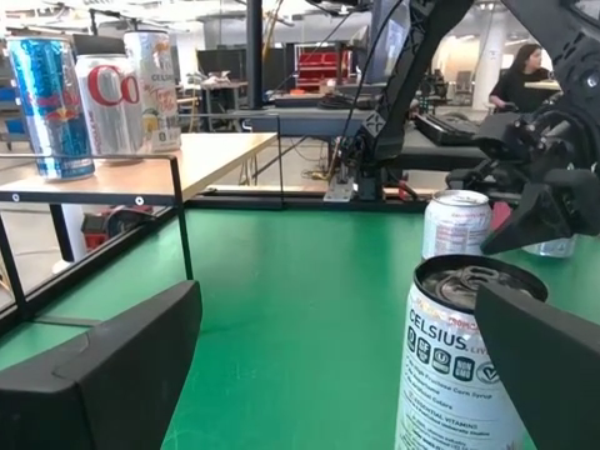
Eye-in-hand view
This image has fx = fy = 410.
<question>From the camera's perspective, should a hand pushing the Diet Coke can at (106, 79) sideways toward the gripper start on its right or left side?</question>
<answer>Left</answer>
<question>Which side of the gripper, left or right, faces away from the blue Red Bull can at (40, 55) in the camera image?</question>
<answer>Right</answer>
